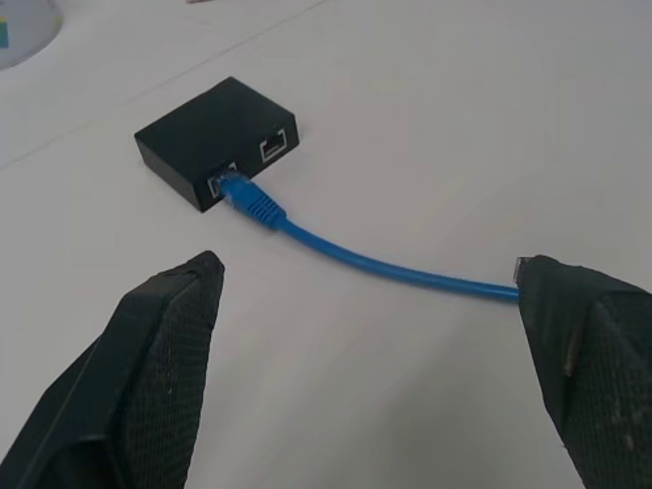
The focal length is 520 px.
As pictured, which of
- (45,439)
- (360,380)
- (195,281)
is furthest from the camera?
(360,380)

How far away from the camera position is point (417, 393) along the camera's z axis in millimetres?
159

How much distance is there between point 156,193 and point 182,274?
0.160 metres

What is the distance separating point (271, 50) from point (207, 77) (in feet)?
0.135

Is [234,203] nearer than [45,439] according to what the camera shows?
No

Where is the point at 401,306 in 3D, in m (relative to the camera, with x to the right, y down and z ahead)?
(0.027, 0.022, 0.187)

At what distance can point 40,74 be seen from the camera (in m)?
0.316

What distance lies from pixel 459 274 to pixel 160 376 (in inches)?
5.66

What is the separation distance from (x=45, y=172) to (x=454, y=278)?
0.205m

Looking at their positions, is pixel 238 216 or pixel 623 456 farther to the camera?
pixel 238 216

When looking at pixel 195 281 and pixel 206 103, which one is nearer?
pixel 195 281

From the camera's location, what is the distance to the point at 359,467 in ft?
0.468

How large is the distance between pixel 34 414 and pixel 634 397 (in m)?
0.073

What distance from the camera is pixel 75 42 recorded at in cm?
33.6

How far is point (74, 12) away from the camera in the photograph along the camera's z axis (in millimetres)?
362

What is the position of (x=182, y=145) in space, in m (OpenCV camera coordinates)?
(-0.062, -0.043, 0.226)

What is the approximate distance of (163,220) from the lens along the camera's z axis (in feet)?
0.748

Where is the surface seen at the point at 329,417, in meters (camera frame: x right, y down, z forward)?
(0.001, 0.051, 0.156)

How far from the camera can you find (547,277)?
8.9 cm

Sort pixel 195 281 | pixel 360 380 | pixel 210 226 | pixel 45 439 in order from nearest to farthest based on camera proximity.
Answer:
1. pixel 45 439
2. pixel 195 281
3. pixel 360 380
4. pixel 210 226

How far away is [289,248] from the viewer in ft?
0.693

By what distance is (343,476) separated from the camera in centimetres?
14.1

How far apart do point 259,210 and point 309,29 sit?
163 millimetres
